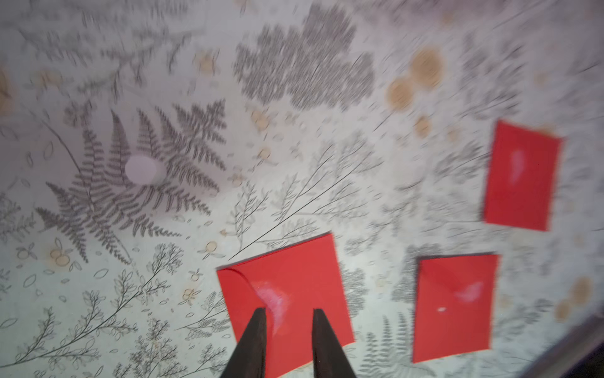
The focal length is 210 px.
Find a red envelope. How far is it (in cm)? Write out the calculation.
Location: (456, 282)
Edge pixels: (451, 354), (458, 256)
Apparent size = sqrt((458 - 451)**2 + (354 - 256)**2) = 98 px
Actual size ~ 10.4 cm
Depth = focal length * actual size / apparent size = 210 * 10.4 / 98 = 22.3 cm
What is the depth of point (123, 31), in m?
0.153
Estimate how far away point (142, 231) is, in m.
0.164
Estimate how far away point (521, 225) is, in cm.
24.0
